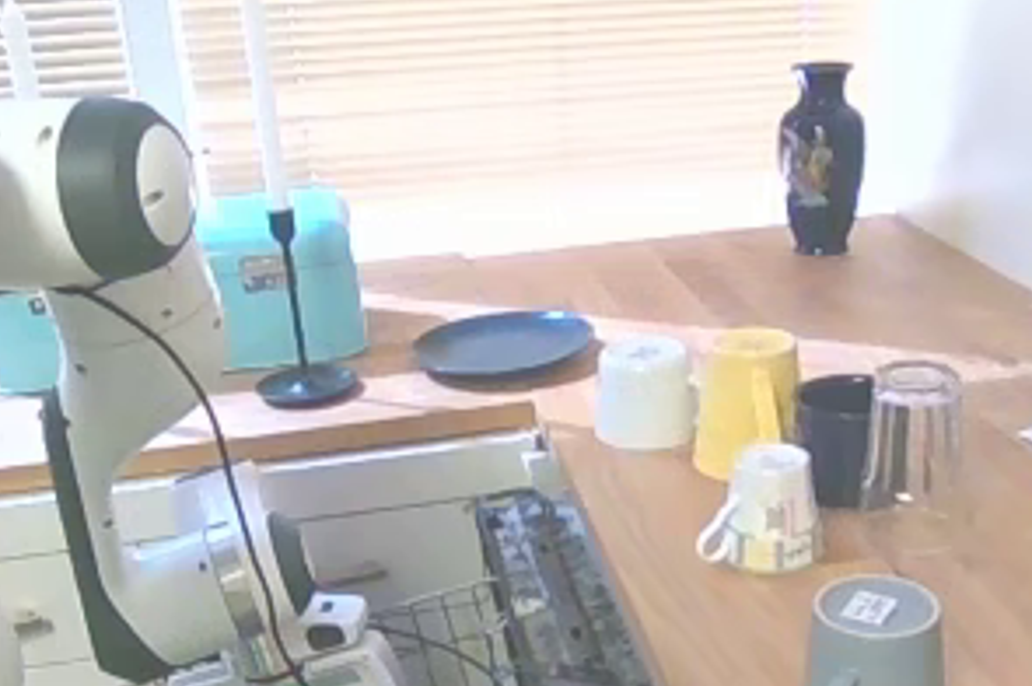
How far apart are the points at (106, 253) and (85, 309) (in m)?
0.138
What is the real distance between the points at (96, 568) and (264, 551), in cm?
12.2
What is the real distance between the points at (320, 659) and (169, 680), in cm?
14.6
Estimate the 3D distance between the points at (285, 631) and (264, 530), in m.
0.130
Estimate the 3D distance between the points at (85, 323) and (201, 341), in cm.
7.4
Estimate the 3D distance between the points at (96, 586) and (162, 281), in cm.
25.8
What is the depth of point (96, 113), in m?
0.743
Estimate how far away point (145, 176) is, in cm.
74.7
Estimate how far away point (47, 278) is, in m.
0.784
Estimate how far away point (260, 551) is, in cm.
105.1
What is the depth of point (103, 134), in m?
0.737
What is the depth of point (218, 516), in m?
1.079
